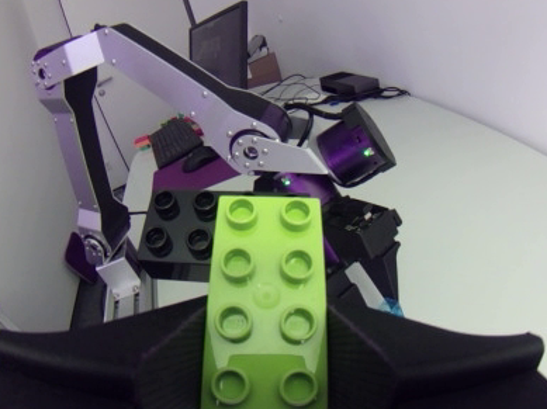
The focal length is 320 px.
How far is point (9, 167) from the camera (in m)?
1.298
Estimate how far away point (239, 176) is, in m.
0.781
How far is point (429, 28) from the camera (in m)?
0.722
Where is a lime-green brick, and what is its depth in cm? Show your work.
Pixel: (266, 280)
Endpoints: (207, 304), (325, 304)
Size in the image = 325 - 207 = 118 px
Physical size ≈ 3.4 cm
Distance from the camera = focal length · physical size / size in the image = 320 · 3.4 / 118 = 9.2 cm
